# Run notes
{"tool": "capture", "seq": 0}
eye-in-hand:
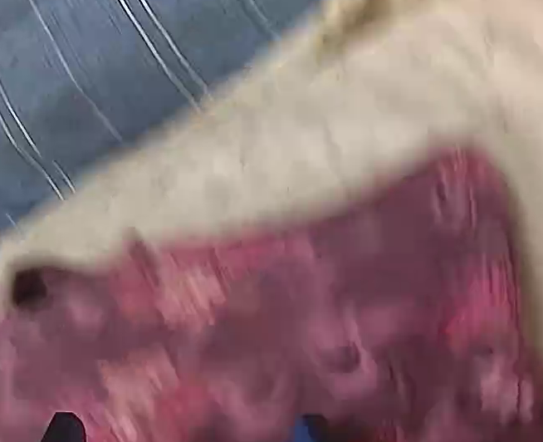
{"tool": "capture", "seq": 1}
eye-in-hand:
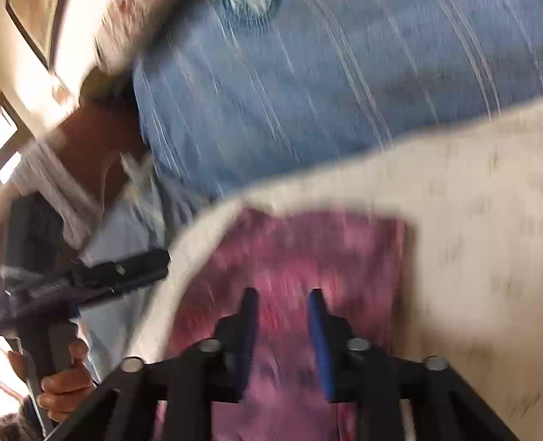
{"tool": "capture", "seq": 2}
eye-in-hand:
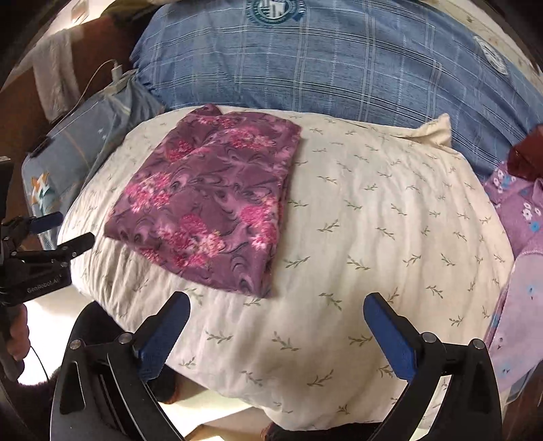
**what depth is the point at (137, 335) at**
Approx. 6 centimetres.

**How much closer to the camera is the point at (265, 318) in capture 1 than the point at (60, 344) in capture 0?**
4 centimetres.

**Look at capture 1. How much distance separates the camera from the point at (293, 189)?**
Approx. 35 centimetres.

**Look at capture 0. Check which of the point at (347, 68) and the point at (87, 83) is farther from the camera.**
The point at (87, 83).

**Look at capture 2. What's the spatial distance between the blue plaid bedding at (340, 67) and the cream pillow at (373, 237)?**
Approx. 41 centimetres.

